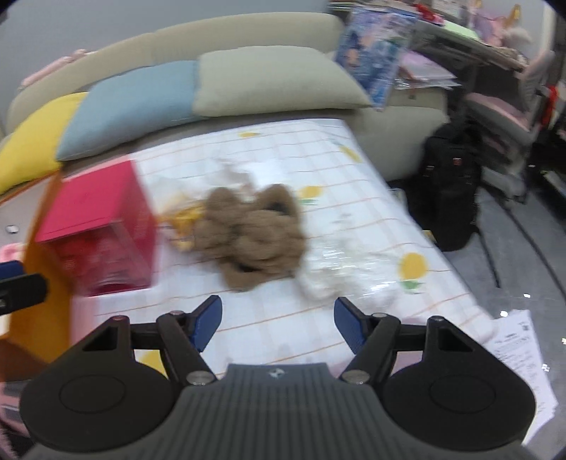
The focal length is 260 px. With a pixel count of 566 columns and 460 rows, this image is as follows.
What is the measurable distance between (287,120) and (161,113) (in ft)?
1.025

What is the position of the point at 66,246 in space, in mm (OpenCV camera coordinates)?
(-237, 9, 227)

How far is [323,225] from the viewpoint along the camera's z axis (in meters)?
0.364

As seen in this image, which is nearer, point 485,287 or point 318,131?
point 318,131

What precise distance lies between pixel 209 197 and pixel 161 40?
1163 millimetres

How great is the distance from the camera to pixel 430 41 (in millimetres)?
778

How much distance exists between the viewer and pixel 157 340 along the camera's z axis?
0.076 m

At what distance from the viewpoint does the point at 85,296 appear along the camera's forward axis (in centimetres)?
29.0

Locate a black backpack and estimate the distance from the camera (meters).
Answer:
(449, 191), 0.678 meters

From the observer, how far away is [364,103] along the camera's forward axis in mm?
606

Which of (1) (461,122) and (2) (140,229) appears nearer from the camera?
(2) (140,229)

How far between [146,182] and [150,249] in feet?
0.620

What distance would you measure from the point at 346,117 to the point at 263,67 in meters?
0.264

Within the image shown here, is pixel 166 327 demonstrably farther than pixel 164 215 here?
No

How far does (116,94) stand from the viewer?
559 mm

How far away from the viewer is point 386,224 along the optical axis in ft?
1.188

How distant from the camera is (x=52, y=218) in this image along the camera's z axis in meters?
0.226

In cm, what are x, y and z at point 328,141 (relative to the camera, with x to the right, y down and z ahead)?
(10.3, -20.1, 51.9)
